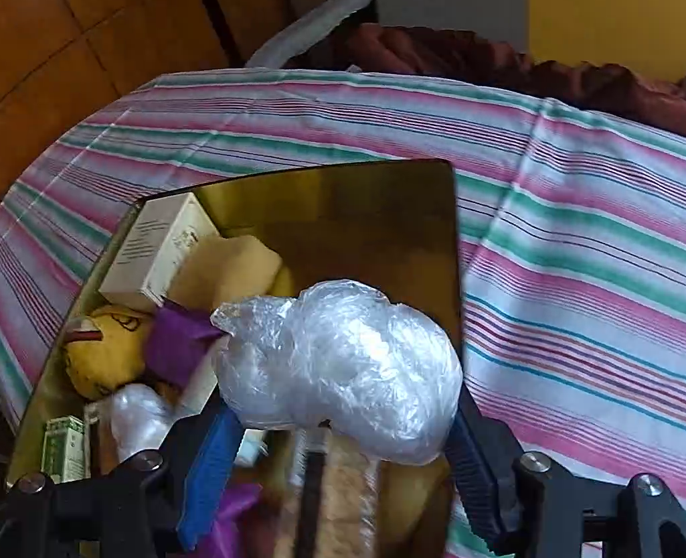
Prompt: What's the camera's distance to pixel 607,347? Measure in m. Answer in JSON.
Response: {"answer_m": 0.21}

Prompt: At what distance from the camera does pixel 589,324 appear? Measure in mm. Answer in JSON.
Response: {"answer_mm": 216}

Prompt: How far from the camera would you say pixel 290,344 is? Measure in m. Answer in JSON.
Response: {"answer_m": 0.11}

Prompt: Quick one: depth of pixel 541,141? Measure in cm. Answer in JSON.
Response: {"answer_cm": 32}

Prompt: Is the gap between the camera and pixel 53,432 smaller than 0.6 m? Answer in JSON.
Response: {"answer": true}

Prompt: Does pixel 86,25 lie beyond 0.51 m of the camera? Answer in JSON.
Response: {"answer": true}

